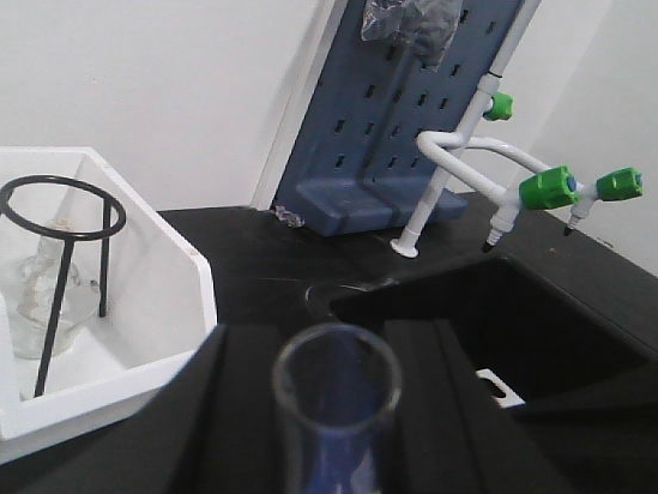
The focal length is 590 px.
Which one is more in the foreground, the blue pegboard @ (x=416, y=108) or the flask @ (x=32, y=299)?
The flask, by the look of it.
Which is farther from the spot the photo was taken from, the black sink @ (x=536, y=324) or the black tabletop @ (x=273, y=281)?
The black sink is more distant.
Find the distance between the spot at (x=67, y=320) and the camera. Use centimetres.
About 41.7 centimetres.
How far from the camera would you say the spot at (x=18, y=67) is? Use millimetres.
504 millimetres or so.
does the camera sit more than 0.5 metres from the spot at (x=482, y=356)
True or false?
true
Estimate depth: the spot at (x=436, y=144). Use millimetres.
About 743 millimetres.
